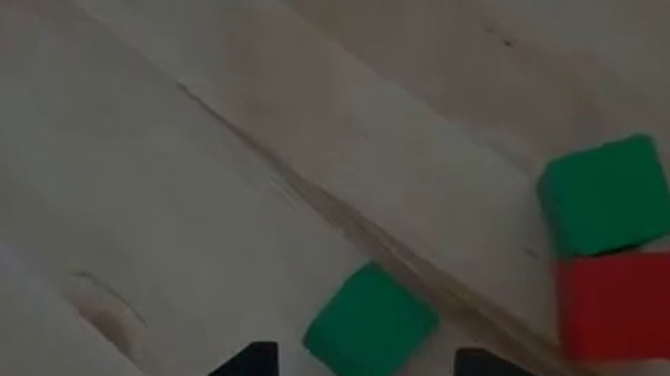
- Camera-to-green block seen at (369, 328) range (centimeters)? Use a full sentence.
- The z-distance from the camera to the green block seen at (369, 328) is 20.9 cm.
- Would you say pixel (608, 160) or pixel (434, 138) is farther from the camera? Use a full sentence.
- Of pixel (608, 160) and pixel (434, 138), the camera is farther from pixel (434, 138).
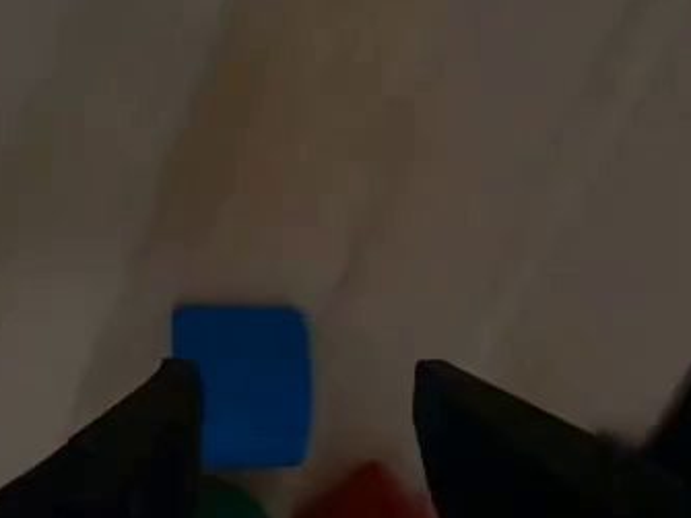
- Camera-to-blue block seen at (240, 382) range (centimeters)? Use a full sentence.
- The z-distance from the camera to the blue block seen at (240, 382) is 13.8 cm.
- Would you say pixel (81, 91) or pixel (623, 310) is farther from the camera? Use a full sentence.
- Of pixel (81, 91) and pixel (623, 310), the camera is farther from pixel (623, 310).
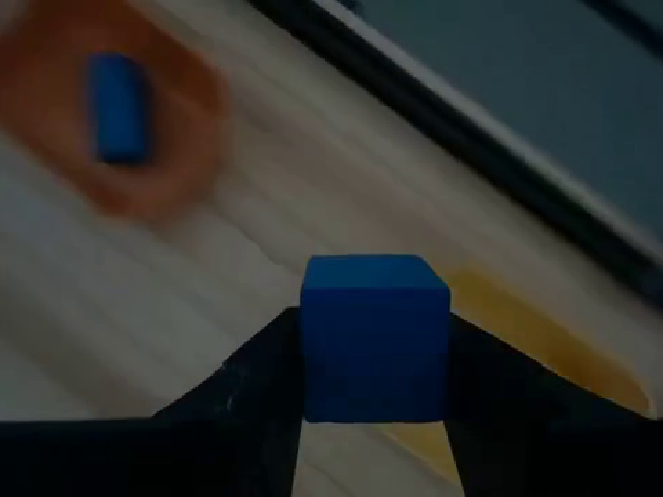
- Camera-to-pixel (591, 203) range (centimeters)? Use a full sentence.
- The z-distance from the camera to pixel (591, 203) is 30.2 cm.
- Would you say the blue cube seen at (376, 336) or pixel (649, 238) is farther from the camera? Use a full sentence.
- Of the blue cube seen at (376, 336) and pixel (649, 238), the camera is farther from pixel (649, 238).
